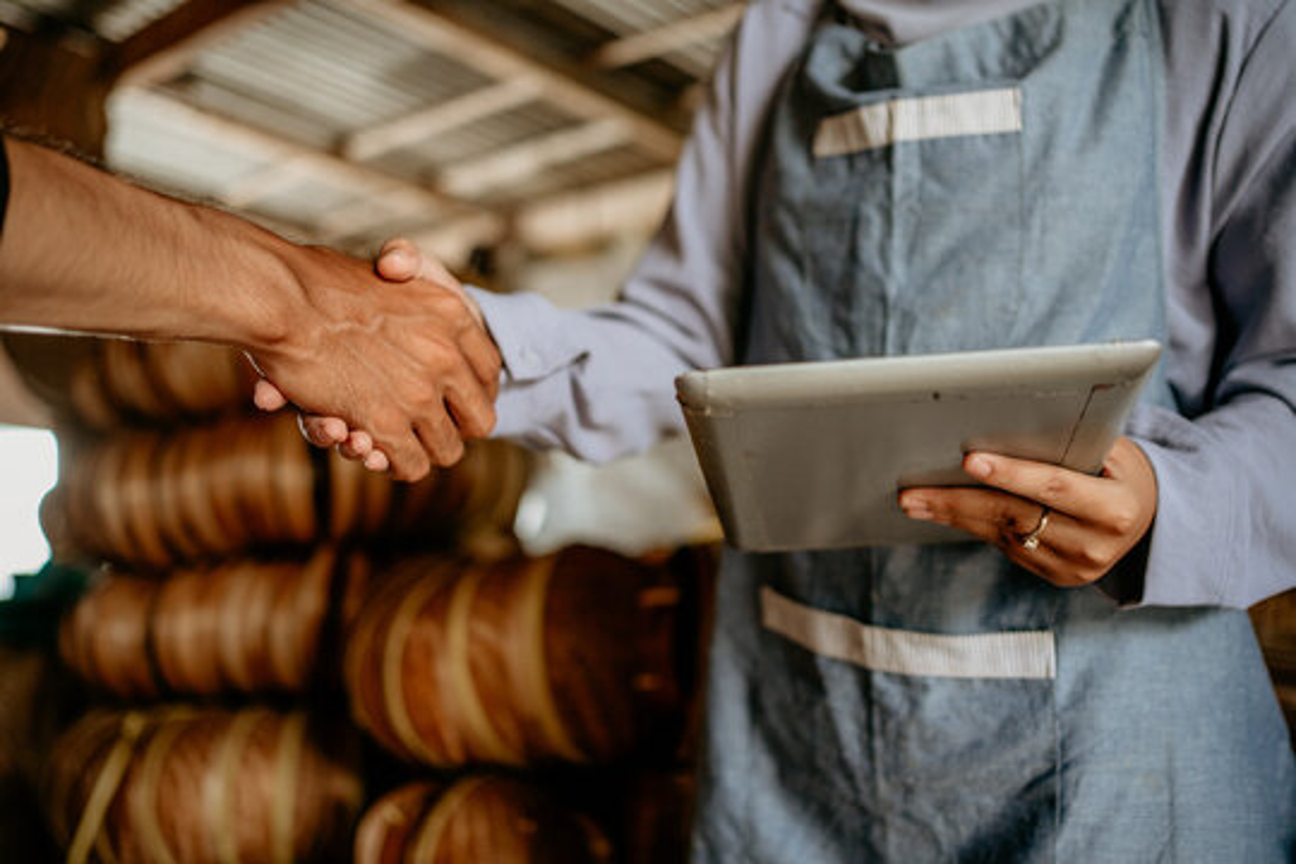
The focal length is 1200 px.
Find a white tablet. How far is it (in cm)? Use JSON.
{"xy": [891, 433], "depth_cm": 61.2}
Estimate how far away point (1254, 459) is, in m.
0.70
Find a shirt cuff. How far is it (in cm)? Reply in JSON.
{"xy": [1182, 519], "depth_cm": 68.0}
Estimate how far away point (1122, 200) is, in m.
0.75
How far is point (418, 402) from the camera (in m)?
0.85
